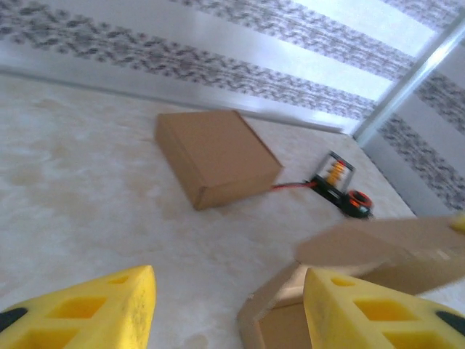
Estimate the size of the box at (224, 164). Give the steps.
Actual span ~ 16.0 cm
Opposite edges: (196, 112), (243, 197)
Apparent span = sqrt((243 - 196)**2 + (197 - 112)**2) = 97 px
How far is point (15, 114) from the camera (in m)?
0.394
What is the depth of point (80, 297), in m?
0.071
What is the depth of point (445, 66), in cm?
68.9
